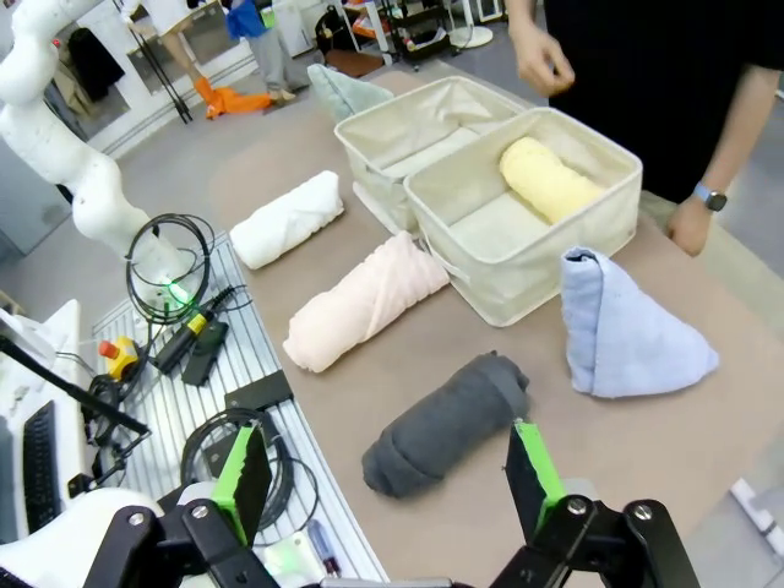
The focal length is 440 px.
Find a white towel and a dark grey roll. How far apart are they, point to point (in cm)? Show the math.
White towel: pixel (303, 211), depth ≈ 74.9 cm
Dark grey roll: pixel (480, 401), depth ≈ 46.3 cm
Gap across the image ≈ 36.4 cm
Depth gap = 74.9 - 46.3 = 28.6 cm
Total distance = sqrt(gap across the image^2 + depth gap^2) = sqrt(36.4^2 + 28.6^2) = 46.3 cm
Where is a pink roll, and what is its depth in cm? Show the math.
Pixel: (398, 275)
Opposite edges: (287, 354), (427, 254)
Span in pixels = sqrt((427 - 287)^2 + (354 - 254)^2) = 172 px
Actual span ≈ 23.9 cm
Distance = focal length * actual span / span in pixels = 440 * 23.9 / 172 = 61.1 cm
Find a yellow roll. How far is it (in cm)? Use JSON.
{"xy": [551, 186], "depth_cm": 60.5}
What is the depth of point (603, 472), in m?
0.44
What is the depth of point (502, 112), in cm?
74.0
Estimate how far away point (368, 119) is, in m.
0.76
